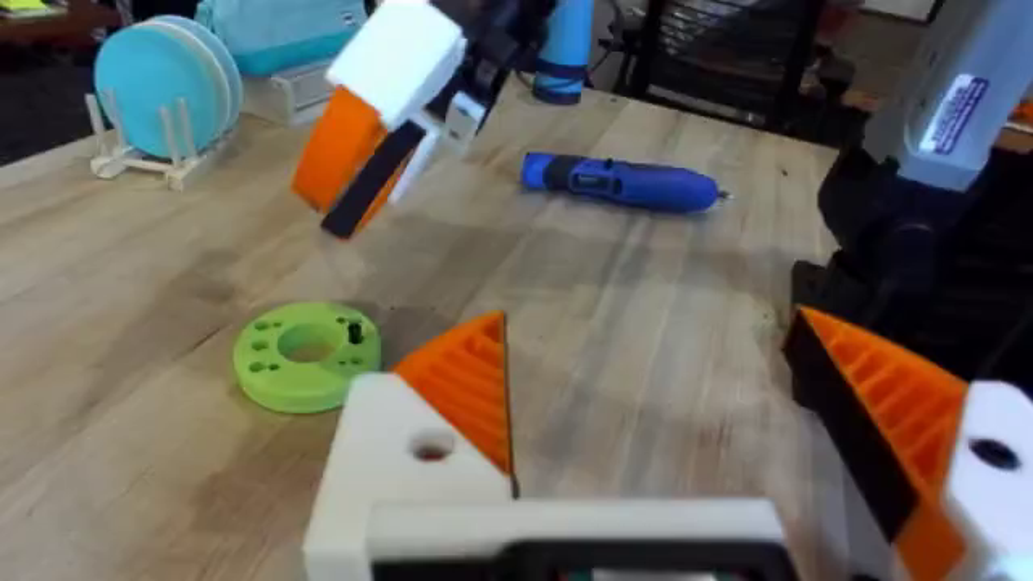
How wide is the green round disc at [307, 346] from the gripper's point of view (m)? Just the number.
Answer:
0.087
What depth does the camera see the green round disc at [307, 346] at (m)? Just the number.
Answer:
0.392
